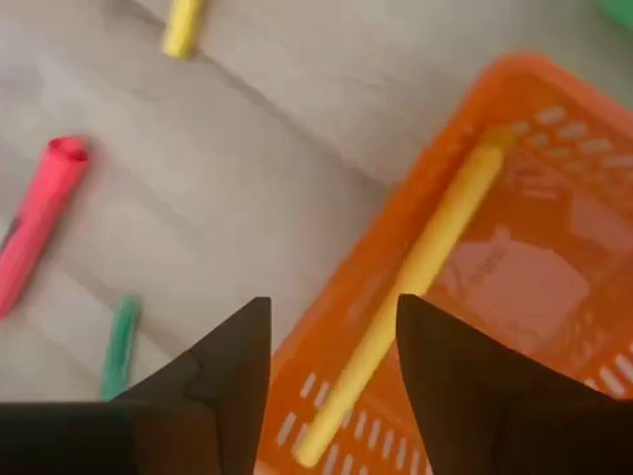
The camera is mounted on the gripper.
Question: Who is nearer to the camera, pixel (356,445) or the yellow marker seen at (421,276)?
Answer: The yellow marker seen at (421,276).

Question: Which is farther away in this picture, pixel (280,227) or pixel (437,141)?
Answer: Pixel (280,227).

Question: Does pixel (102,257) sit beyond the 34 centimetres mark from the camera? Answer yes or no.
Answer: No.

Question: Pixel (492,34) is how far from the camera (cm)? Say it as you would aloud.
Answer: Fifteen centimetres.

Question: If you measured from the camera, would pixel (49,98) or pixel (492,131) be closer?
Answer: Pixel (492,131).

